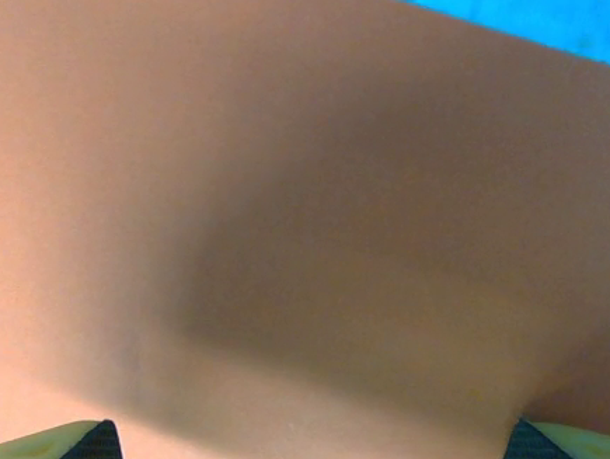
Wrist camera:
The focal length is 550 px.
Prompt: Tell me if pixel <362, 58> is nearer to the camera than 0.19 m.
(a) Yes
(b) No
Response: a

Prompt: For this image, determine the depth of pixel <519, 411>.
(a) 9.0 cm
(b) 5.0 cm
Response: a

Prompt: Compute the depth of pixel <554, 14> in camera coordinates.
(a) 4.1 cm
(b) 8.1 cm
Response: b

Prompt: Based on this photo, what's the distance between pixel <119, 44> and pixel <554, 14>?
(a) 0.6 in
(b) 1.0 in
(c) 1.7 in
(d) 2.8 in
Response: d

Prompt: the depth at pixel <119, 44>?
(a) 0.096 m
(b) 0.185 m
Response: a

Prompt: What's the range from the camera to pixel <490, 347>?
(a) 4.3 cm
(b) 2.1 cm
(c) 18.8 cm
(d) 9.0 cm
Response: d

